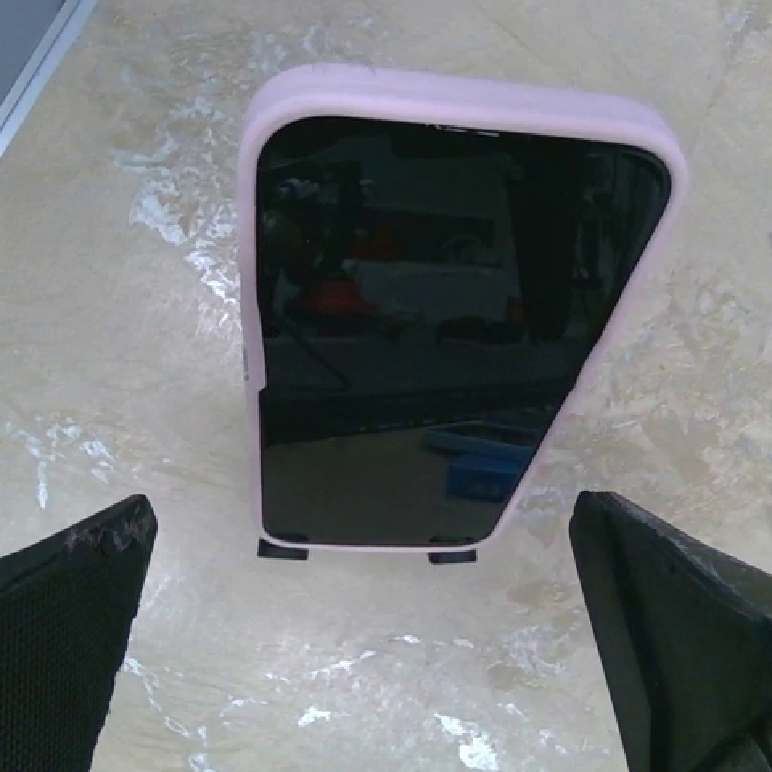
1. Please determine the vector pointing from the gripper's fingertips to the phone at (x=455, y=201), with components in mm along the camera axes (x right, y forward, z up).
(15, -35, 56)
